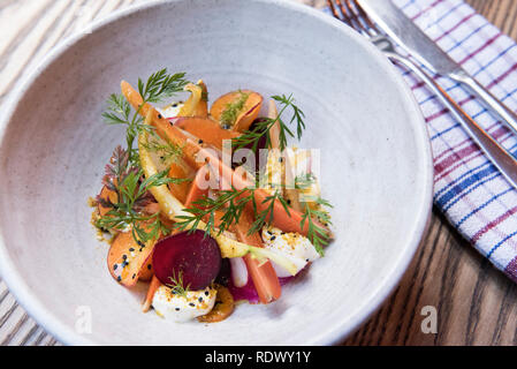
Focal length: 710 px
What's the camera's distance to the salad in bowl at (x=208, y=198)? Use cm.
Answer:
~38.9 centimetres.
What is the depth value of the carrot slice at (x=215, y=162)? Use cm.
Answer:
~40.2 centimetres.
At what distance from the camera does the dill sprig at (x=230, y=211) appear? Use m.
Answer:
~0.381 metres.
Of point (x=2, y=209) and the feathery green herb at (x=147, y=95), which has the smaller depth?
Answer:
Point (x=2, y=209).
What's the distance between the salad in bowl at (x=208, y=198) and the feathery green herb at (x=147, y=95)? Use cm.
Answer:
~8.9 centimetres.
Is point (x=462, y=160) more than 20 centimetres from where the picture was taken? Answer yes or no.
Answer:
Yes.
